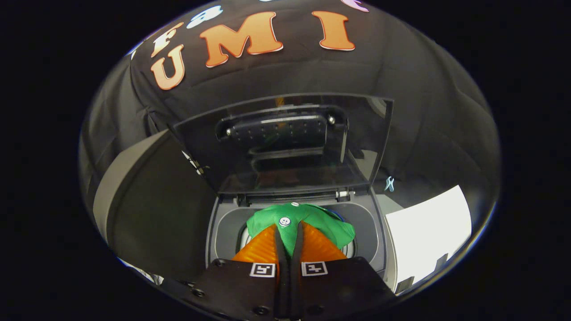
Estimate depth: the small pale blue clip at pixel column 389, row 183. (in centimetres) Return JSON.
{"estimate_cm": 96.1}

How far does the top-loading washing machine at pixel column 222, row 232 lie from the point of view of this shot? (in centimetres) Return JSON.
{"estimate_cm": 27.4}

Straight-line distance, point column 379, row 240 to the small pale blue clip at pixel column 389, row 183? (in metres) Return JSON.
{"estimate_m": 0.985}

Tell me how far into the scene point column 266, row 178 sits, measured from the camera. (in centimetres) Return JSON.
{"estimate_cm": 29.2}

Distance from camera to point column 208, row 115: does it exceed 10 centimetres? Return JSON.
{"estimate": true}

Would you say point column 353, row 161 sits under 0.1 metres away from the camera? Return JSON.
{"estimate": false}

